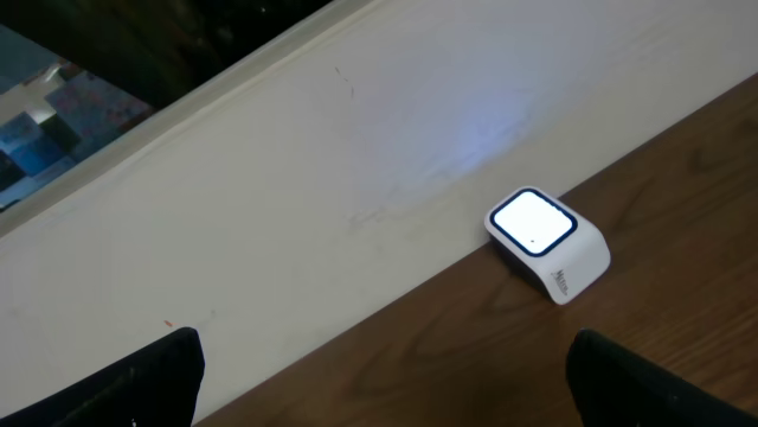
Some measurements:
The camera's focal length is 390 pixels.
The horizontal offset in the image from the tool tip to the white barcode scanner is 7 inches right.
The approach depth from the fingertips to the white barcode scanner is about 12 inches.
